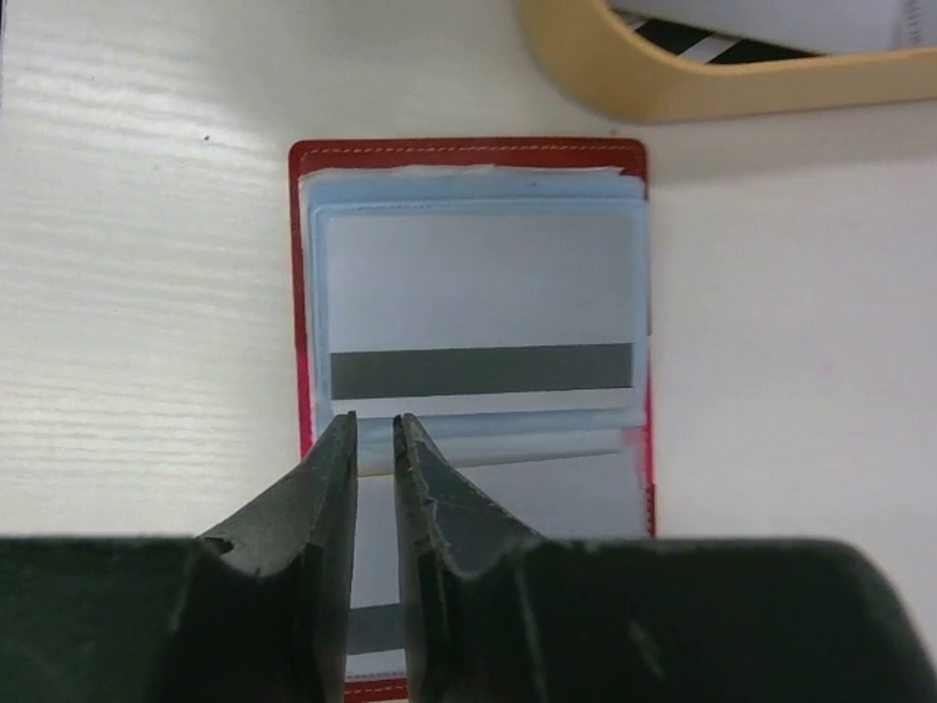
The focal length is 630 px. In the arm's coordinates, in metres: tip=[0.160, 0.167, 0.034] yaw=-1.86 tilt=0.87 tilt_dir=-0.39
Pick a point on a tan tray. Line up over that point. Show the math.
Tan tray: at (636, 81)
Going straight down, the gripper lands at: (364, 413)
Gap right in the image: about 0.064 m
Gap up in the image: about 0.084 m
Image right, in the arm's axes = (cos(yaw), sin(yaw)) = (cos(-1.86), sin(-1.86)) = (-0.285, -0.958)
Image up, in the arm's axes = (-sin(yaw), cos(yaw)) = (0.958, -0.285)
Move = gap right * image right + gap up * image up = 0.064 * (-0.285, -0.958) + 0.084 * (0.958, -0.285) = (0.062, -0.085) m
Target = tip + move = (0.160, 0.167) + (0.062, -0.085) = (0.222, 0.082) m
Distance to move = sqrt(0.062^2 + (-0.085)^2) = 0.105 m
Lined up to begin with (within 0.02 m)? 0.105 >= 0.02, so no
